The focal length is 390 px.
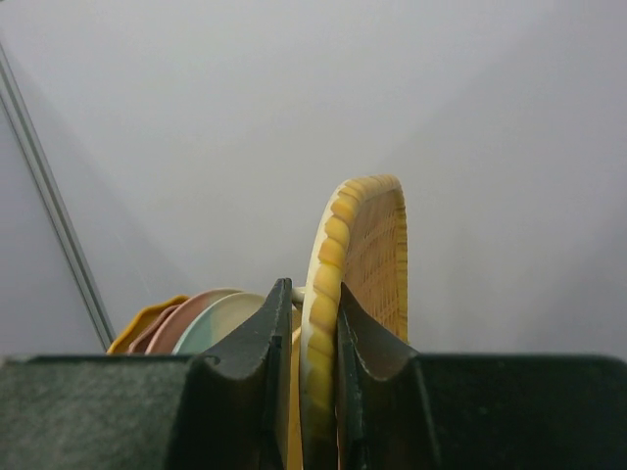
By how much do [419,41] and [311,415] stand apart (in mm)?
425

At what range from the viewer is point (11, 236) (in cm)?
78.6

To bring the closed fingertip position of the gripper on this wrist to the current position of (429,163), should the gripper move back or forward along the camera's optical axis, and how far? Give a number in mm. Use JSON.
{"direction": "forward", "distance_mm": 309}

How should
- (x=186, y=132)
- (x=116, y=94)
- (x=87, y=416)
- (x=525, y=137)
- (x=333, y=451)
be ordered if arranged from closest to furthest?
(x=87, y=416), (x=333, y=451), (x=525, y=137), (x=186, y=132), (x=116, y=94)

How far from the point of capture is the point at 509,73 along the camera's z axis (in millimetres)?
388

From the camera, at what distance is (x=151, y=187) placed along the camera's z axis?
696 mm

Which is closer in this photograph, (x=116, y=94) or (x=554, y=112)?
(x=554, y=112)

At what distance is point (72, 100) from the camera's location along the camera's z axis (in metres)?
0.709

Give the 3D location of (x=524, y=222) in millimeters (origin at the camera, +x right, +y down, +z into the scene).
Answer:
(236, -19, 435)

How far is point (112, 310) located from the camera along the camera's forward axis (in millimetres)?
940

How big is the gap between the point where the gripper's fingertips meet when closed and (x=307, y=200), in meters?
0.414

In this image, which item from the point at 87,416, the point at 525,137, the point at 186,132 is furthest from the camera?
the point at 186,132

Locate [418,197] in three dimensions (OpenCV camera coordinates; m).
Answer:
(0.127, -0.053, 0.481)

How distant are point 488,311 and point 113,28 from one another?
27.68 inches

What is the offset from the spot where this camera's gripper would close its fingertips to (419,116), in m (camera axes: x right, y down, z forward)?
(0.121, -0.162, 0.295)

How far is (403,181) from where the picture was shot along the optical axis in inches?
18.98

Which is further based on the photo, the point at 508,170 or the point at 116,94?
the point at 116,94

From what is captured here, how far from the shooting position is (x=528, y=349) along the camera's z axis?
489 millimetres

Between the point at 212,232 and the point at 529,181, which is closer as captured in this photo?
the point at 529,181

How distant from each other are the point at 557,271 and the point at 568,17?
0.860 ft

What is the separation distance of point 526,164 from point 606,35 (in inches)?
5.09

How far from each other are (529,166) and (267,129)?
13.21 inches

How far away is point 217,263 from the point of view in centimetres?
69.2

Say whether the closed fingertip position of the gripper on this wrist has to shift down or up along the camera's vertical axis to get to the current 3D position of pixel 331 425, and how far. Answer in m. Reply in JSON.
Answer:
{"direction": "down", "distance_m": 0.029}

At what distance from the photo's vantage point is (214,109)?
571 millimetres

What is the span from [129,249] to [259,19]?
538mm

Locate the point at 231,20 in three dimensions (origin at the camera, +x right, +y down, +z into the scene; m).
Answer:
(-0.114, -0.292, 0.506)
